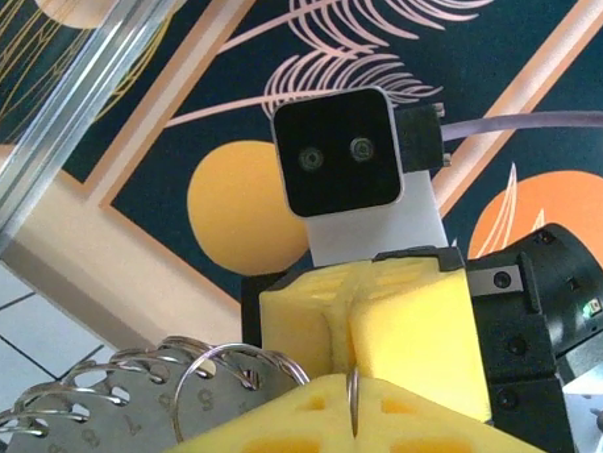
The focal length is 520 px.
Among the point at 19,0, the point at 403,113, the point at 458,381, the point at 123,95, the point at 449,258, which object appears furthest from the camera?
the point at 123,95

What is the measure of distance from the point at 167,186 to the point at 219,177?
2.70 inches

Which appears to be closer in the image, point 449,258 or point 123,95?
point 449,258

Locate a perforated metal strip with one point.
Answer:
(70,451)

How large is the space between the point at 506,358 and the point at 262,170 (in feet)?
1.758

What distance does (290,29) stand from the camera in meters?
0.637

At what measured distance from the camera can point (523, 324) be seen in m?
0.162

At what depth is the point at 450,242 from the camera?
25.97 inches

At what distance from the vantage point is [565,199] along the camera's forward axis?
0.633 meters

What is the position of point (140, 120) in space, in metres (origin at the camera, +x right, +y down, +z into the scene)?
(-0.204, -0.135, 0.678)

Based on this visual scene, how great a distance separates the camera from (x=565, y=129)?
0.619 meters

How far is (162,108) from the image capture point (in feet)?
2.204

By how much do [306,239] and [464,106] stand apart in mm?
260

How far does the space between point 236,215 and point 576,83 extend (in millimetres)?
456

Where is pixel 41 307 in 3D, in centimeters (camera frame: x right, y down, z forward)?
(-29.7, 9.3, 62.1)

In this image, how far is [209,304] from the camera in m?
0.709

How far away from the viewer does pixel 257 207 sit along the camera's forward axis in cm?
68.0

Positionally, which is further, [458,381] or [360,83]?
[360,83]
